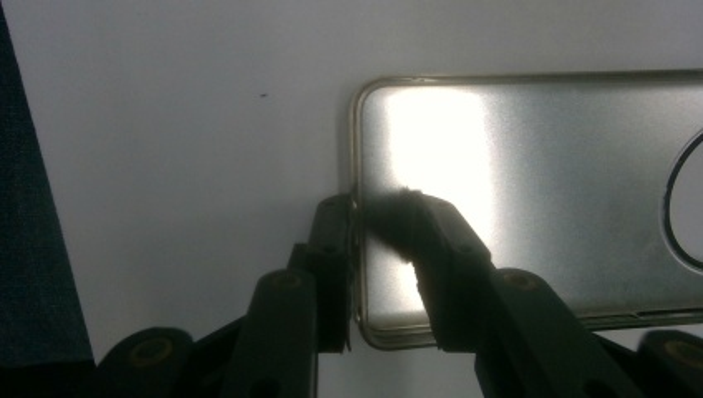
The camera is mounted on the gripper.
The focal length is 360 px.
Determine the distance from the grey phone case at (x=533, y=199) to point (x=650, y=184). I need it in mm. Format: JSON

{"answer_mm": 42}

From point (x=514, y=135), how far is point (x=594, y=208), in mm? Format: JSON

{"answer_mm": 39}

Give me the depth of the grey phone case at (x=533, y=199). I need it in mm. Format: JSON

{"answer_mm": 118}

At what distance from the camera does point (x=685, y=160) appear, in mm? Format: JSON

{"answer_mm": 120}

